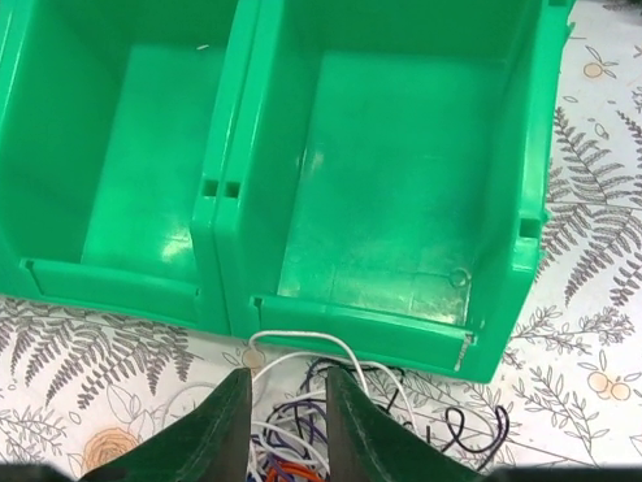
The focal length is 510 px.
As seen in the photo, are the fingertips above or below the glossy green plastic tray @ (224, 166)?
below
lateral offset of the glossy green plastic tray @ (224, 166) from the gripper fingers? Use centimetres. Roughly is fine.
left 3
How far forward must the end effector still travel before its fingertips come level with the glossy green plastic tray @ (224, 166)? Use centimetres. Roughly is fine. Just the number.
10
